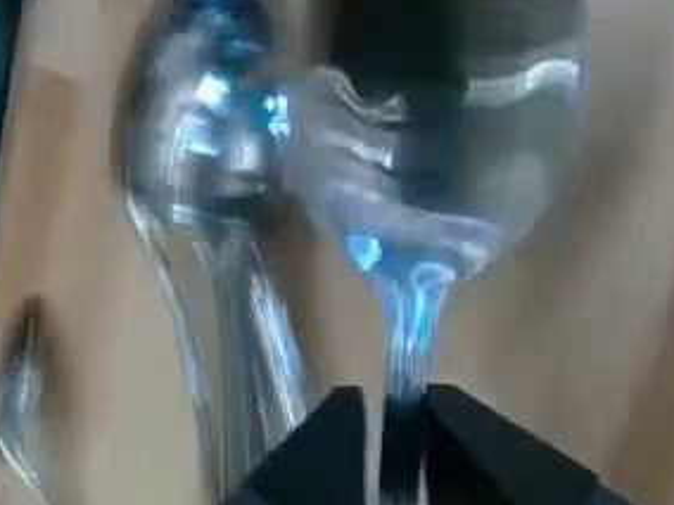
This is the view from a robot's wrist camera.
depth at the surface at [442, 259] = 97mm.
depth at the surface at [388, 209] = 97mm.
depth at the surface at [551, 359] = 117mm.
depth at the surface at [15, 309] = 258mm.
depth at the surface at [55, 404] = 234mm.
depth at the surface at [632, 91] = 111mm.
